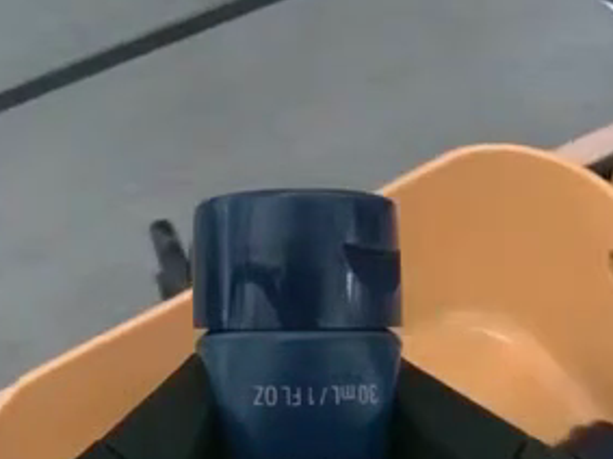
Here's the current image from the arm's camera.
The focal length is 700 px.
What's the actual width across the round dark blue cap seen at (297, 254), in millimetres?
approximately 17 mm
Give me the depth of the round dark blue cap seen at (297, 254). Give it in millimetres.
approximately 86 mm
